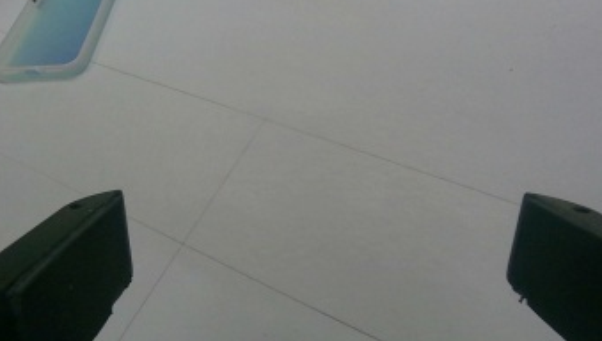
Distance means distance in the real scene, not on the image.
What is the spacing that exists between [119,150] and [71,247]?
0.629 feet

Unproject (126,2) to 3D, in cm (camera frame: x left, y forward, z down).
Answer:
(14.9, 32.5, -14.3)

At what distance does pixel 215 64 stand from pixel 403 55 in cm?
13.1

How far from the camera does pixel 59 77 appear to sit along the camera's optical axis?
28.0 cm

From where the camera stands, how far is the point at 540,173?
0.213 m

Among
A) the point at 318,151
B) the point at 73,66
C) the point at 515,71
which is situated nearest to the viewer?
the point at 318,151

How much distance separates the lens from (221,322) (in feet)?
0.593

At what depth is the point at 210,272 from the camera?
0.637 ft

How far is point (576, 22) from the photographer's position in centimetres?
27.4

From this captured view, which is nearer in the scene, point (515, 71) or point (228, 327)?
point (228, 327)

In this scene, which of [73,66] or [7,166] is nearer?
[7,166]

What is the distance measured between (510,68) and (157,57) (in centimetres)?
24.3

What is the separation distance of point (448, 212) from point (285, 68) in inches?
5.63

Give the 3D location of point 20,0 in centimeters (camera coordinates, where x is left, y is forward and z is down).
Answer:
(25.2, 33.7, -15.2)

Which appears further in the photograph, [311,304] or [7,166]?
[7,166]

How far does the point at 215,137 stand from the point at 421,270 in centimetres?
14.2

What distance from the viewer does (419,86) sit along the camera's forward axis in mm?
252

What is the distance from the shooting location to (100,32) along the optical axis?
30.5 cm

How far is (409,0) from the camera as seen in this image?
300mm

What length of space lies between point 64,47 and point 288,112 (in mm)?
196

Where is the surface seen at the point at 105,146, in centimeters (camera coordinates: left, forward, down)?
(12.6, 24.2, -1.5)

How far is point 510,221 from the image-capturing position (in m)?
0.199

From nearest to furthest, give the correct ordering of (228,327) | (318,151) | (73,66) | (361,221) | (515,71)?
(228,327), (361,221), (318,151), (515,71), (73,66)
